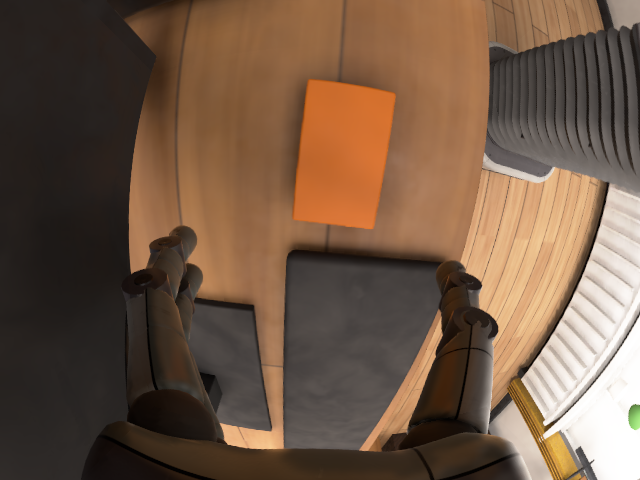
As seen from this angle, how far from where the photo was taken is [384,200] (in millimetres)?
203

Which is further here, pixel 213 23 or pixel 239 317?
pixel 239 317

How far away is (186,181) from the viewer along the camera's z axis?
0.638 ft

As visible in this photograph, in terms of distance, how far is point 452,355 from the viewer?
0.061 metres

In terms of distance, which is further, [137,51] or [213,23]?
[213,23]

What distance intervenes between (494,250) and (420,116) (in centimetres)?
119.3

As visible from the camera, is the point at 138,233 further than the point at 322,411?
No

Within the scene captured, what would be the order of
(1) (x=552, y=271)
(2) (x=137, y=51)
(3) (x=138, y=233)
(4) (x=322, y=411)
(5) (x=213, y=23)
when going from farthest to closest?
(1) (x=552, y=271), (4) (x=322, y=411), (3) (x=138, y=233), (5) (x=213, y=23), (2) (x=137, y=51)

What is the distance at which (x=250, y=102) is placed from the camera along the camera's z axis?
0.171 meters

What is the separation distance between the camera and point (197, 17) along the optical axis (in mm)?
135

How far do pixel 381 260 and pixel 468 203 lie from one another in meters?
0.102

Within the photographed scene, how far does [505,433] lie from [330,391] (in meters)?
2.947

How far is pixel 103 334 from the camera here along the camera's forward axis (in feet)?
0.298

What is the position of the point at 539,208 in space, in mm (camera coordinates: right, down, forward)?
(1184, -170, 947)

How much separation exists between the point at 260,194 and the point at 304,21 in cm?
15.5

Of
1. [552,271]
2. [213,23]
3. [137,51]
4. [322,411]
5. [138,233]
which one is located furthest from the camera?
[552,271]

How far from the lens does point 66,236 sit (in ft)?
0.235

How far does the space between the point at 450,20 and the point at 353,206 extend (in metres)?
0.201

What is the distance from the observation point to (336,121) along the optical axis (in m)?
0.148

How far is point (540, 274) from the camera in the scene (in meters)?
1.106

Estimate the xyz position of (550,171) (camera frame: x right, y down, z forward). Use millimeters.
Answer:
(896, -266, 631)

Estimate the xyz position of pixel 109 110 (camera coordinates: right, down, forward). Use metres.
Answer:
(-0.120, -0.074, 0.090)

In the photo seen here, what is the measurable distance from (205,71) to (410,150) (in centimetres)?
18.7
